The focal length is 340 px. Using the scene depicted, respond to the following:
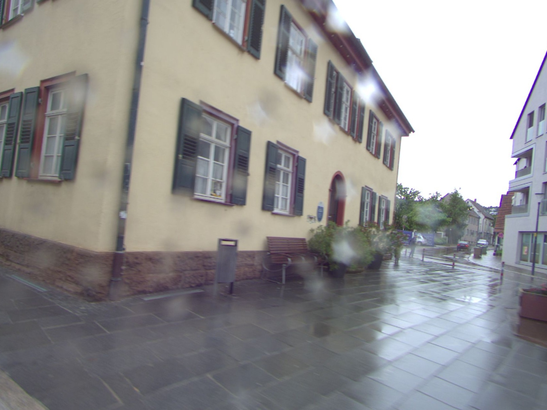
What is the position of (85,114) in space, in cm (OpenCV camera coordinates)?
(-277, -128, 488)

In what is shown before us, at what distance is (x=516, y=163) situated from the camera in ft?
129

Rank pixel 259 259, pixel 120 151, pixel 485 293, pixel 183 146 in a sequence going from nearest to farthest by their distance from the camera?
pixel 120 151 → pixel 183 146 → pixel 259 259 → pixel 485 293

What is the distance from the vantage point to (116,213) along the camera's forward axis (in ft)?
15.1

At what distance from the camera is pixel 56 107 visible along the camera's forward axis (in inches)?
230

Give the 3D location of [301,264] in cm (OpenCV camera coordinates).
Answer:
(63, 131, 773)

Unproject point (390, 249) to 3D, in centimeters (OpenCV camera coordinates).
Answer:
(433, 159, 1272)

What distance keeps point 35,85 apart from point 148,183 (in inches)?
118

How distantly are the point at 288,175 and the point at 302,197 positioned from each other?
70 centimetres

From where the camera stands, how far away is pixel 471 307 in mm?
7699

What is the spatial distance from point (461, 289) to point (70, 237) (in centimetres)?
1051

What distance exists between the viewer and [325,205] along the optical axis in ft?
35.6

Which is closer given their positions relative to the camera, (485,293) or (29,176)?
(29,176)

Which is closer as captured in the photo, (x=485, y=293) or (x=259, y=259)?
(x=259, y=259)

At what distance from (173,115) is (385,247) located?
31.6ft

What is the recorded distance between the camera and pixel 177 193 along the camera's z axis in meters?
5.45

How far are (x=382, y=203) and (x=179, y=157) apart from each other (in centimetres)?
1362

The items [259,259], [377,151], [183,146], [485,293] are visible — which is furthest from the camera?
[377,151]

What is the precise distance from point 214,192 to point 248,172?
0.92 meters

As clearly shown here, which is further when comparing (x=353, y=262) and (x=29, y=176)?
(x=353, y=262)

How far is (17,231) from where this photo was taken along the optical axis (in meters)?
5.60

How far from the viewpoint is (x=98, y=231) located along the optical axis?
4.43 m

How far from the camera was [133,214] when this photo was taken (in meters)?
4.83
